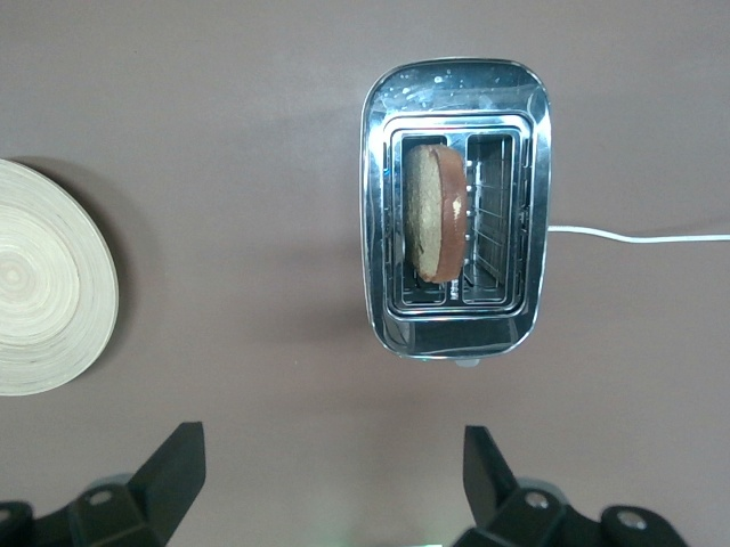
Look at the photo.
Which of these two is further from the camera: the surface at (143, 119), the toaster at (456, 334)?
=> surface at (143, 119)
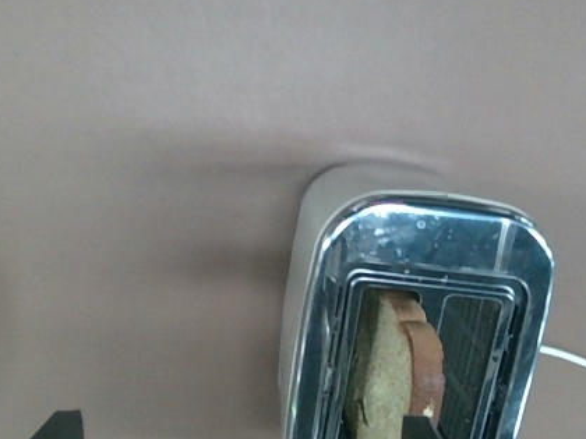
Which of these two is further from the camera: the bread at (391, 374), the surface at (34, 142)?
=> surface at (34, 142)
